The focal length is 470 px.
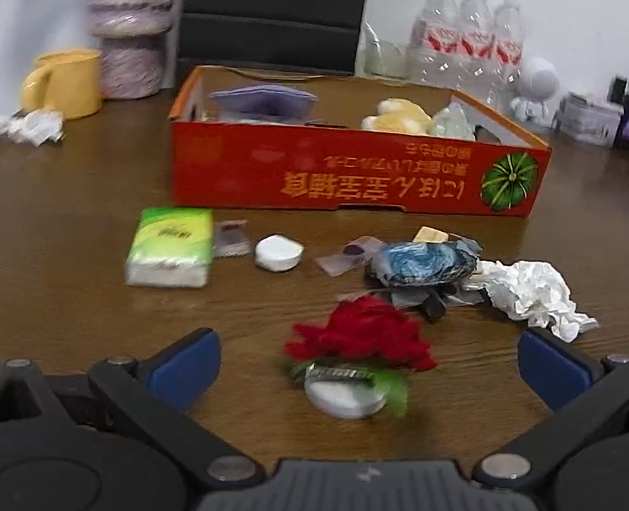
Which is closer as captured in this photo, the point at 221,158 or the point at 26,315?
the point at 26,315

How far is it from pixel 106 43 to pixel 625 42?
947 millimetres

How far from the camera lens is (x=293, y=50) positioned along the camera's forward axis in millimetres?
600

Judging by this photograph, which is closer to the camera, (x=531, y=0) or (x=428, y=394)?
(x=428, y=394)

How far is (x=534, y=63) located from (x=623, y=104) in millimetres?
231

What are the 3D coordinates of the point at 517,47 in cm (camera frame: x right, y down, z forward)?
(33.3, -34.6, 67.4)

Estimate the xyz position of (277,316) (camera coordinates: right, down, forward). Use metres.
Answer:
(-0.021, 0.034, 0.263)

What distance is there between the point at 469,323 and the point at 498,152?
17.1 centimetres

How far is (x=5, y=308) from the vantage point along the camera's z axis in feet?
0.77

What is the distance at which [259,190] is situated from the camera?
0.36 metres

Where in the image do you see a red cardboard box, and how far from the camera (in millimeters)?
[348, 179], 362 millimeters

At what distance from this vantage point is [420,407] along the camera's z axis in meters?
0.21

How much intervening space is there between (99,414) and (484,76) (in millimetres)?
776

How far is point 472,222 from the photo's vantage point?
0.39 metres

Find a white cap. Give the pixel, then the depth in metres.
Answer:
(277, 252), 0.296 metres

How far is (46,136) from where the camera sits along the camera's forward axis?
0.44 m

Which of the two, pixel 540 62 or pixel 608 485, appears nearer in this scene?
pixel 608 485

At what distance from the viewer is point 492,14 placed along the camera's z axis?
679mm

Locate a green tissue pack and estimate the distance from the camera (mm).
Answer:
[171,246], 272 mm

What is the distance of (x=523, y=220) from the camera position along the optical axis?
1.329ft
